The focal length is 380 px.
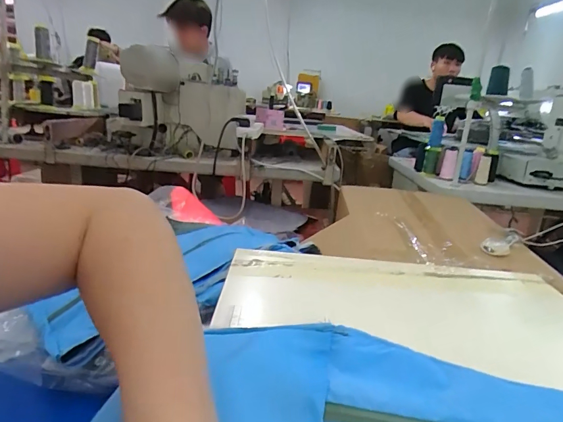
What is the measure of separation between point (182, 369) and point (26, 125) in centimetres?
138.3

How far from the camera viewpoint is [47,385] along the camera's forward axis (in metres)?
0.645

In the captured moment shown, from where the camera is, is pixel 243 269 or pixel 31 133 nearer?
pixel 243 269

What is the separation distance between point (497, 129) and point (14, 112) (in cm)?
163.7

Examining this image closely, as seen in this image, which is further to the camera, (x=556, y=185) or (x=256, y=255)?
(x=556, y=185)

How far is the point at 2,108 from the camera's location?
1.277 m

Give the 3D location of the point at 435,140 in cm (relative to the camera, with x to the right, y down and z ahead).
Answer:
(54.4, -24.8, 132.3)

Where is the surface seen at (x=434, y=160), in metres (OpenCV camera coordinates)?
(0.549, -0.180, 1.342)

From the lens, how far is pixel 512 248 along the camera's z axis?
2.711 ft

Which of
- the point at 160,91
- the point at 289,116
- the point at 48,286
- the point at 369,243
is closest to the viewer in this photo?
the point at 48,286

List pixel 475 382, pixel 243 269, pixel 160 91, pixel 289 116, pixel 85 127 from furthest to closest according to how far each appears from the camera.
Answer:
pixel 289 116, pixel 85 127, pixel 160 91, pixel 243 269, pixel 475 382

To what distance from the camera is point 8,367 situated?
0.675m

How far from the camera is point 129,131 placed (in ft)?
4.308

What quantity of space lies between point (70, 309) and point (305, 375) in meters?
0.485

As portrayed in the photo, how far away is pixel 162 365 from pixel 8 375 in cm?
60.5

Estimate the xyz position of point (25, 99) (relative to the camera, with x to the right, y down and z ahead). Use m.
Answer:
(-0.874, -0.383, 1.396)

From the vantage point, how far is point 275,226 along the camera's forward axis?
1170 mm

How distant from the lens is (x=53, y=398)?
62.4 centimetres

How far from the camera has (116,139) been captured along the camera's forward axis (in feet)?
4.347

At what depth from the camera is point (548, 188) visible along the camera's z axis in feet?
4.204

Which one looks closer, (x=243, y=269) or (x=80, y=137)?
(x=243, y=269)

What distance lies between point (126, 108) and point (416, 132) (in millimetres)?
1558

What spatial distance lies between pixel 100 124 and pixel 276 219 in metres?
0.702
